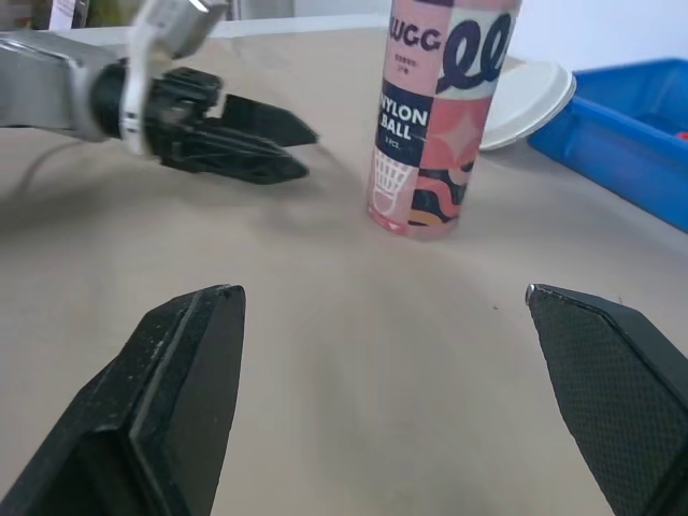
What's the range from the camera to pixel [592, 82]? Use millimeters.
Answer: Roughly 424 mm.
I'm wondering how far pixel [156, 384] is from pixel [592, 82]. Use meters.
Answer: Roughly 0.502 m.
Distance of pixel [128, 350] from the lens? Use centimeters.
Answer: Roughly 6.4 cm.
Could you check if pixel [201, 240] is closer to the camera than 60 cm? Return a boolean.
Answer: True
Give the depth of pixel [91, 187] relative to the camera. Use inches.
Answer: Roughly 11.9 in.
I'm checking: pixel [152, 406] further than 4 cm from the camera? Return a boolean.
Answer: True
